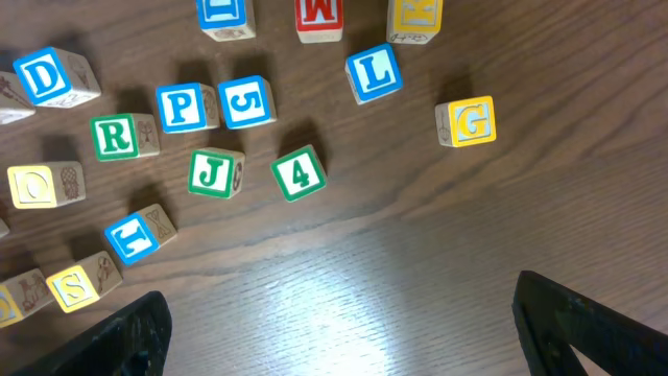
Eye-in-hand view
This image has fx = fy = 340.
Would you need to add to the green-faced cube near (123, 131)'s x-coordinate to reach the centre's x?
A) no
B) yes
B)
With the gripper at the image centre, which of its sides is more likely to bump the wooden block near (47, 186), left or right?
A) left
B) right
A)
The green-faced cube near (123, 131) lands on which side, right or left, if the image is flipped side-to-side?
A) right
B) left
A)
